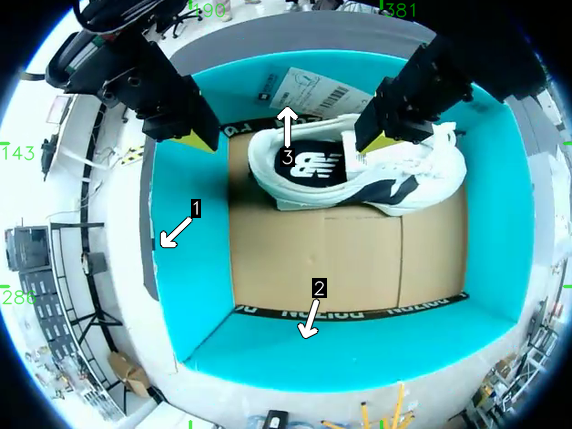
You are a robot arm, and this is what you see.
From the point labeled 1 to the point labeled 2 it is 181 millimetres.
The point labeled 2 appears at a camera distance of 194 millimetres.
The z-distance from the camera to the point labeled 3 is 213 millimetres.
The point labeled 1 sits 142 millimetres from the camera.
